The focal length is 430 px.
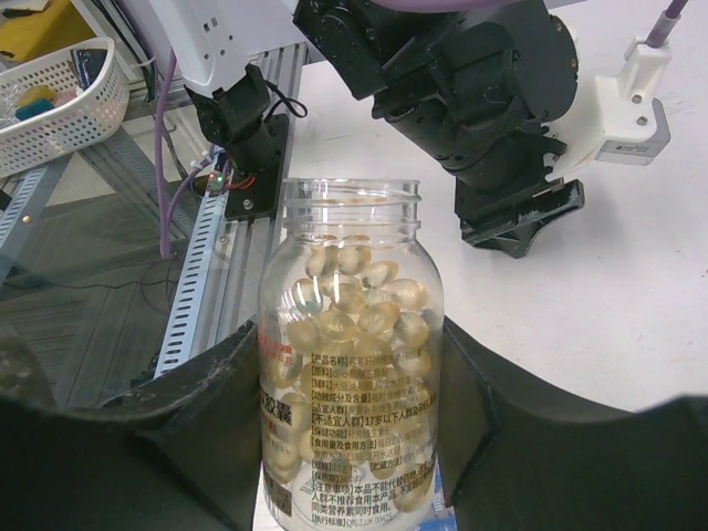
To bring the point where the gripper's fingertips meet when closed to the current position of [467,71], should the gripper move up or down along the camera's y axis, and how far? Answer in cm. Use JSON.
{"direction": "up", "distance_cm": 12.7}

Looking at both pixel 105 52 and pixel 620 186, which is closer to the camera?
pixel 620 186

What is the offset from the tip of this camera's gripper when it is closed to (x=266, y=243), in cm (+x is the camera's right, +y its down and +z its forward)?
(-10.7, -4.8, 37.3)

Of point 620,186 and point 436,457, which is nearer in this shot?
point 436,457

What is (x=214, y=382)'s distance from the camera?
86 mm

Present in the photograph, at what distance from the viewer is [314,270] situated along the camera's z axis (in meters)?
0.10

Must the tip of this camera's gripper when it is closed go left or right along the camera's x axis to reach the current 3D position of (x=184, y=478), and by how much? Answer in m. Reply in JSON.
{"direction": "left", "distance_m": 0.026}

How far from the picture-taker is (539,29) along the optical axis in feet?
0.72

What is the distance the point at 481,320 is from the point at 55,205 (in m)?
2.14

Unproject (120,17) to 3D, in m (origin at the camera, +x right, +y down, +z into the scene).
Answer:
(-0.398, -0.424, 0.718)

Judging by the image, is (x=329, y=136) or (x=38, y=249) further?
(x=38, y=249)

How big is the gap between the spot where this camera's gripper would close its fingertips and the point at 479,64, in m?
0.17

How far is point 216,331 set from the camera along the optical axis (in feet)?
1.53

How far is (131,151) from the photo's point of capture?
83.2 centimetres

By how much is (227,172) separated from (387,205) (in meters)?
0.56

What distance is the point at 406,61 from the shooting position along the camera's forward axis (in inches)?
9.71

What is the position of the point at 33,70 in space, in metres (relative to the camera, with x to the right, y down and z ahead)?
(-0.596, -0.367, 0.789)

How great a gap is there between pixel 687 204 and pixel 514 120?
29.4 cm

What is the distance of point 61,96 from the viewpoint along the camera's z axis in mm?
815

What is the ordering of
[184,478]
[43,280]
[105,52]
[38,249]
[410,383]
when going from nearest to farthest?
[184,478] → [410,383] → [105,52] → [43,280] → [38,249]

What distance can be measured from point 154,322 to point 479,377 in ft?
5.04

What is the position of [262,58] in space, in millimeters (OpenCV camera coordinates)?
(-170, -384, 780)

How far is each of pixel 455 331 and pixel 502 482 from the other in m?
0.05

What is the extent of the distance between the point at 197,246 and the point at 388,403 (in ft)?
1.64

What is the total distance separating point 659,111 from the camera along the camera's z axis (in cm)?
27.6

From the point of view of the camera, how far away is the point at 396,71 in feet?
0.83

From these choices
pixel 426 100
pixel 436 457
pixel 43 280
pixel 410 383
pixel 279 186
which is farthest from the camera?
pixel 43 280
